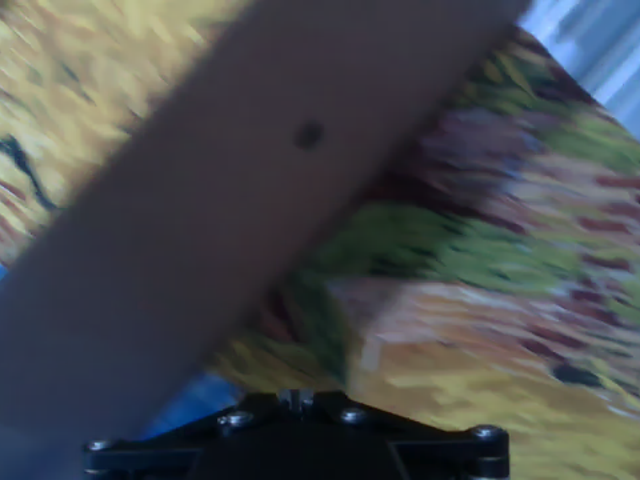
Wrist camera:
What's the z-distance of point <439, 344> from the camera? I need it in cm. 54.5
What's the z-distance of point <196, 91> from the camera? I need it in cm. 29.2
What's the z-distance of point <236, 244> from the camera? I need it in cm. 42.4
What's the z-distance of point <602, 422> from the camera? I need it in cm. 55.5
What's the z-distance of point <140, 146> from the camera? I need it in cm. 29.0
